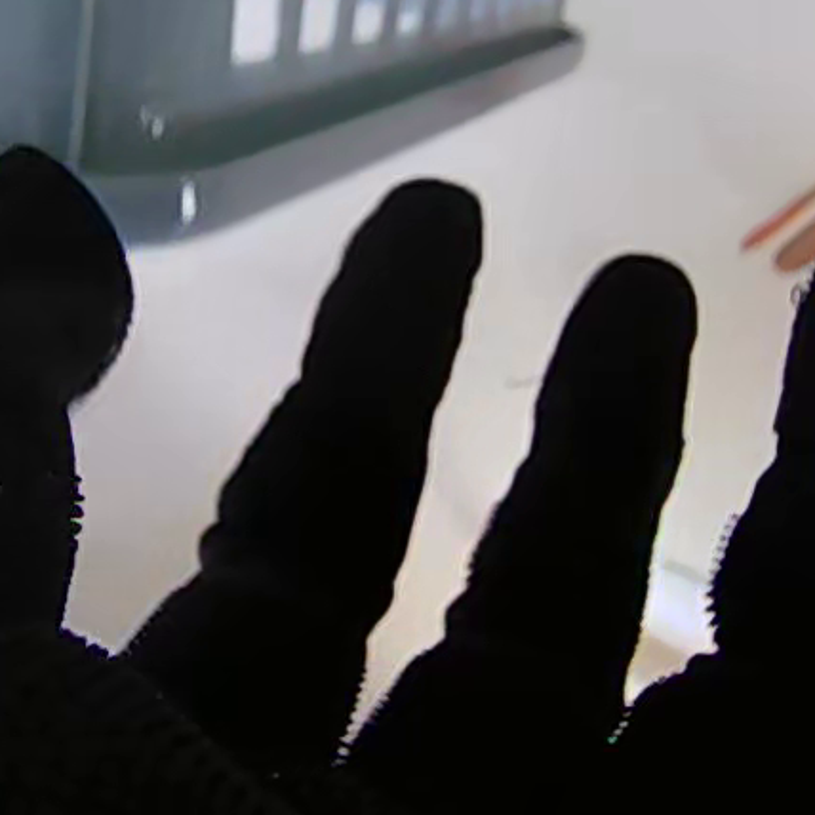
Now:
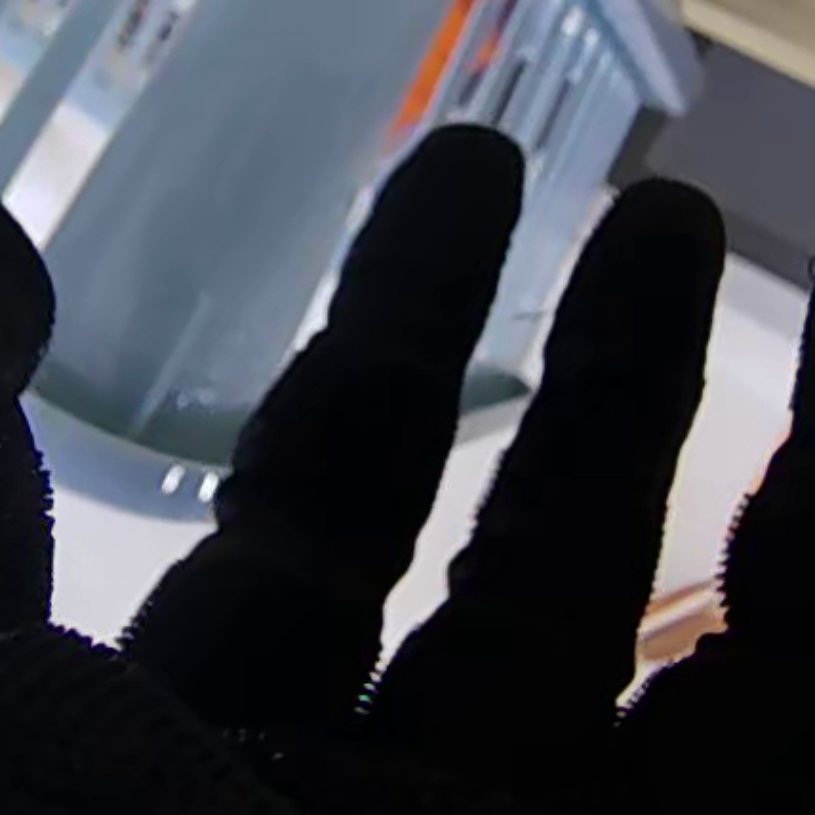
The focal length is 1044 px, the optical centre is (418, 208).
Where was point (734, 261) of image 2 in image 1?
out of view
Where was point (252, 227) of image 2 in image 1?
out of view
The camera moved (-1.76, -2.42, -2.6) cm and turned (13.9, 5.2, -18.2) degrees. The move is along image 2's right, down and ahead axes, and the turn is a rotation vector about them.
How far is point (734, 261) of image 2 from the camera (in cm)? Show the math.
Same point in image 1: out of view, so can't triangulate
Estimated depth ~ 57.5 cm
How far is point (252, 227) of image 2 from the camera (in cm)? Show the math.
Same point in image 1: out of view, so can't triangulate
Estimated depth ~ 18.0 cm
